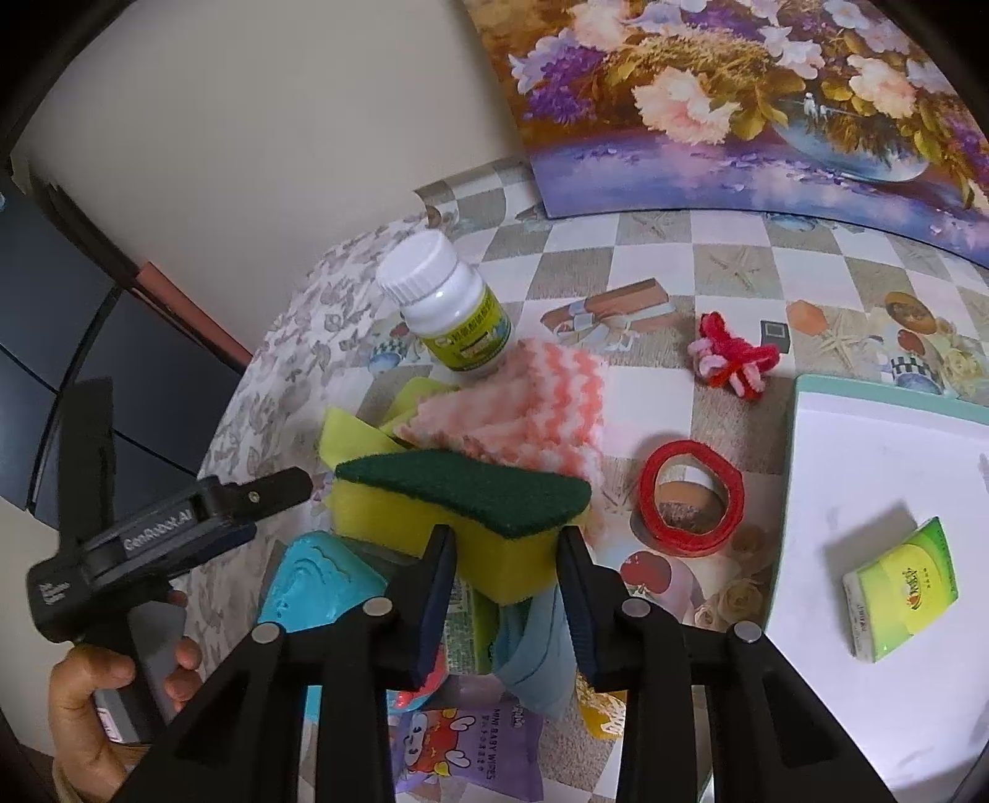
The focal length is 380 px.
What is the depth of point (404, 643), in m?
0.070
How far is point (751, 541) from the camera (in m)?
0.153
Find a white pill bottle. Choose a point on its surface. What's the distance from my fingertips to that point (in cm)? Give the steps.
Where the fingertips would meet: at (504, 539), depth ≈ 12.9 cm
White pill bottle: at (444, 299), depth ≈ 21.2 cm
Ahead = object depth - fingertip depth = 21.2 - 12.9 = 8.3 cm
Right of the fingertips ≈ -3.4 cm
Down from the fingertips ≈ -11.6 cm
Distance = √(ahead² + right² + down²) = √(8.3² + (-3.4)² + (-11.6)²) = 14.7 cm
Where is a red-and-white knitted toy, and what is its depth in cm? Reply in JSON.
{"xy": [722, 358], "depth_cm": 17.9}
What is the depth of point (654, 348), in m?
0.223
